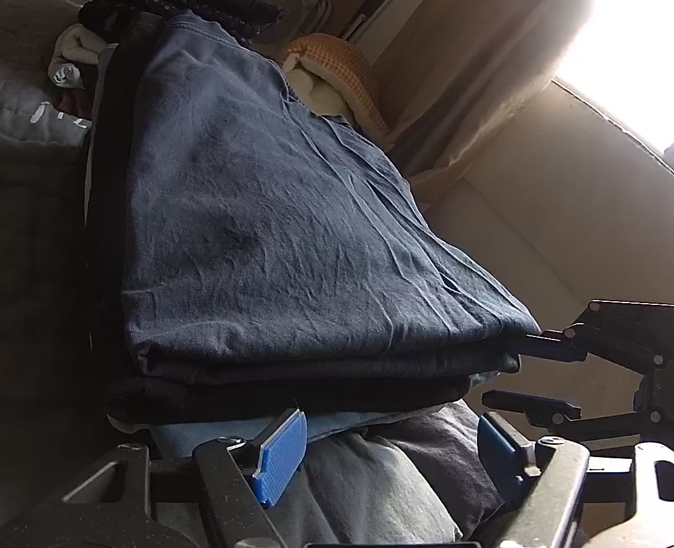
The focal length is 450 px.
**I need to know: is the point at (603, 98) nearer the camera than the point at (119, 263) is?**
No

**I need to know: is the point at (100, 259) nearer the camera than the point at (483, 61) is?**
Yes

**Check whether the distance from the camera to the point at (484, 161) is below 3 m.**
Yes

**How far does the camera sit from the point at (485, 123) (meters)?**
1.04 m

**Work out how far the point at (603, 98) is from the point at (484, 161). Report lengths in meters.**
0.38 m

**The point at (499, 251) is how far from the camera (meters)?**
1.09 m

